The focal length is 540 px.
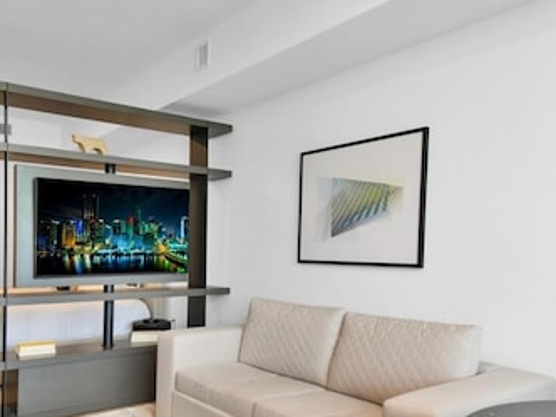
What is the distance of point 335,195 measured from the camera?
352 cm

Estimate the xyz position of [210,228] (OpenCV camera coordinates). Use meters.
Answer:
(-0.60, 0.18, 4.70)

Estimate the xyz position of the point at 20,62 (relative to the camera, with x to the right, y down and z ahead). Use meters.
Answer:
(-2.12, -1.20, 4.35)

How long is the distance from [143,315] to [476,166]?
288 cm

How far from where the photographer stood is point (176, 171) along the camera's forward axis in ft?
13.8

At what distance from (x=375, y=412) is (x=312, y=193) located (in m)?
1.58

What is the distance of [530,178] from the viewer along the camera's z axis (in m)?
2.61

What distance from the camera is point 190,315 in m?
4.45

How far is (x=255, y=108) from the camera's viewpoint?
14.0 ft

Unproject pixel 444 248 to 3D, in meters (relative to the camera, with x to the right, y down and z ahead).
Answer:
(0.88, 0.21, 2.93)

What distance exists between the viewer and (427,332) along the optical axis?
2654mm

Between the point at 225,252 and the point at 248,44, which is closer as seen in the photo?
the point at 248,44

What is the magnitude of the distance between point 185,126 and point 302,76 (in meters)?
1.25

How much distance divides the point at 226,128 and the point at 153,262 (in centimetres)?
125

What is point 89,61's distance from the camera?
437 cm

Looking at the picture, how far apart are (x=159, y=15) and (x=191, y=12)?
0.22 meters

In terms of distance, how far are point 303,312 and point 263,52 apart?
62.6 inches

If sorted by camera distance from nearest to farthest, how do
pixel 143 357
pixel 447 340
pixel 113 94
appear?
pixel 447 340 < pixel 143 357 < pixel 113 94

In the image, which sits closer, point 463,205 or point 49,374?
point 463,205

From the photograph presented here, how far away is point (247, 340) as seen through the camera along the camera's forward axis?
3.53 meters

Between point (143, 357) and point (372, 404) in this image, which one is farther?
point (143, 357)

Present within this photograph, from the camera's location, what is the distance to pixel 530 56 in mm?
2616

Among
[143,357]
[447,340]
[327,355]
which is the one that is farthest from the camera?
[143,357]
